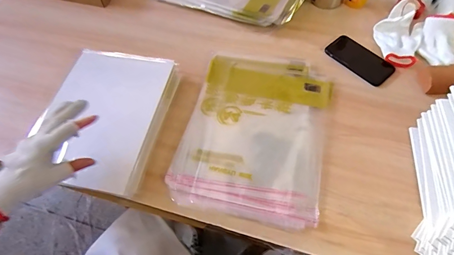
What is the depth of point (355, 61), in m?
0.734
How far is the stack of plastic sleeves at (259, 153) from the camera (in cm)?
63.7
